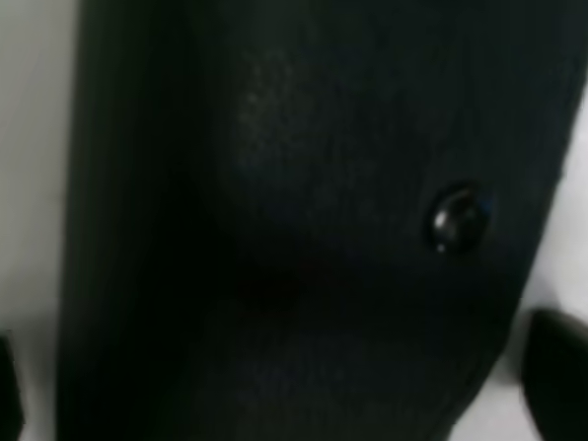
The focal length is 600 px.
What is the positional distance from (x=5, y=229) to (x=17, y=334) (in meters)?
0.02

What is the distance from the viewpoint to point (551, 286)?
115 millimetres

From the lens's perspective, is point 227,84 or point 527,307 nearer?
point 227,84

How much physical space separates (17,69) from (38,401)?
2.51 inches

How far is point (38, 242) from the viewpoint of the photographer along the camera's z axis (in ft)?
0.35

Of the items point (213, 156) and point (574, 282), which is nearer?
point (213, 156)

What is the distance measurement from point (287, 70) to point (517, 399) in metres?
0.09

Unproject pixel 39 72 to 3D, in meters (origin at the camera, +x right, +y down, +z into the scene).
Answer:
(-0.039, -0.023, 0.096)

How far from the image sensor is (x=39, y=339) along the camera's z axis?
0.376ft

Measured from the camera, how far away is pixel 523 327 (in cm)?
11.9

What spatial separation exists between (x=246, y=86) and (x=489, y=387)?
0.08 meters

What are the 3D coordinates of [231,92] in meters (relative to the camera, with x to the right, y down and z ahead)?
(-0.009, -0.019, 0.088)

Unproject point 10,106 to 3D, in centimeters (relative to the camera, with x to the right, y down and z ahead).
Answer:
(-4.5, -1.8, 9.8)

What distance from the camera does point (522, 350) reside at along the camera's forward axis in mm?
121

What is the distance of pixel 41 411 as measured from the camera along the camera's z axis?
0.12 meters

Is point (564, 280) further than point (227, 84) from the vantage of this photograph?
Yes

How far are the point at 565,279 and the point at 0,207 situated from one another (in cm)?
10.3

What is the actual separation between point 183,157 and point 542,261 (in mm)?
68

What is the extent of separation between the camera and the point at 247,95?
8.8 cm

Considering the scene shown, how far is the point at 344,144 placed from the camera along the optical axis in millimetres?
92

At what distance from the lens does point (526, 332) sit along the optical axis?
0.12 m
